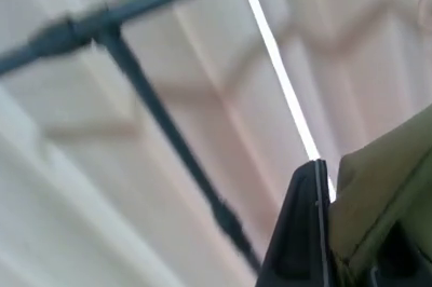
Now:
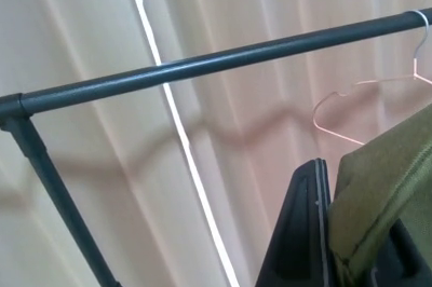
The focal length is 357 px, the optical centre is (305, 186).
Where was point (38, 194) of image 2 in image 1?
[146, 122]
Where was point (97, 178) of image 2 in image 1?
[194, 102]
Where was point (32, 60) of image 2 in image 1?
out of view
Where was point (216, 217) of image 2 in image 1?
[313, 135]
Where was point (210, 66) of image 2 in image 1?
out of view
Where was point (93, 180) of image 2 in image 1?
[191, 104]
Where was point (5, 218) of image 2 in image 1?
[123, 146]
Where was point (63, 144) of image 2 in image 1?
[159, 68]
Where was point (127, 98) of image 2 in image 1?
[212, 10]
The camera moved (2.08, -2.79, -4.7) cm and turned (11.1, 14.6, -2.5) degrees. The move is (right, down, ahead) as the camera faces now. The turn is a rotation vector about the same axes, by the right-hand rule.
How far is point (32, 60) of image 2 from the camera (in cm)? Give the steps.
Match in image 1: out of view, so can't triangulate
Estimated depth ≈ 49.1 cm
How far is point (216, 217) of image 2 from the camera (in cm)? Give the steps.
Match in image 1: (313, 135)
Lens distortion: small
Corrected for the turn = (313, 135) rotated by (-11.1, -14.6, 2.5) degrees = (221, 203)
Shift in y = 203 − 217 = -14 px
Pixels from centre = 203 − 186 = 17 px
Depth = (focal length × move down − pixels from centre × move ahead) / shift = (357 × (-2.79) − 17 × (-4.7)) / (-14) = (-996.03 − (-79.9)) / (-14) = -916.13 / (-14) = 65.4 cm
